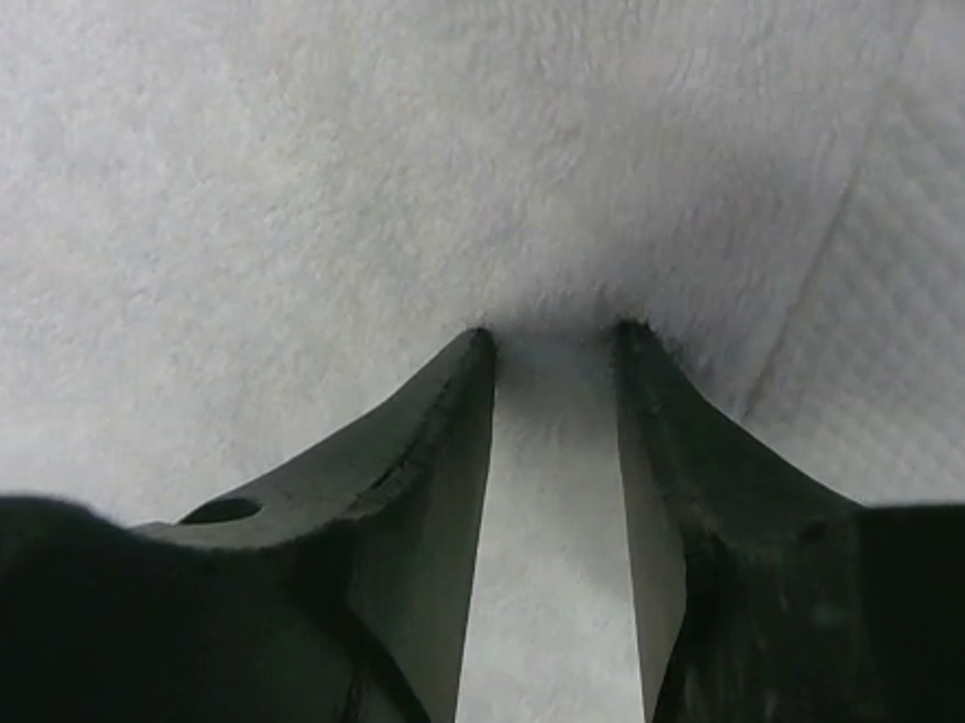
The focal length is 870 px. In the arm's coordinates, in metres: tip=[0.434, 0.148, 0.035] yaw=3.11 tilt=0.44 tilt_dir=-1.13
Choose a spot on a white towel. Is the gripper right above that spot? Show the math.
White towel: at (313, 51)
Going straight down, the gripper lands at: (554, 347)
Offset right in the picture ≈ -0.038 m
Offset up in the picture ≈ 0.050 m
Picture right, in the arm's axes = (cos(yaw), sin(yaw)) = (cos(3.11), sin(3.11)) = (-1.000, 0.032)
Picture up, in the arm's axes = (-sin(yaw), cos(yaw)) = (-0.032, -1.000)
Move = offset right × picture right + offset up × picture up = -0.038 × (-1.000, 0.032) + 0.050 × (-0.032, -1.000) = (0.036, -0.051) m
New position = tip + move = (0.434, 0.148) + (0.036, -0.051) = (0.470, 0.097) m
Length of the move = √(0.036² + (-0.051)²) = 0.062 m
Lined up (within 0.02 m)? 0.062 ≥ 0.02, so no
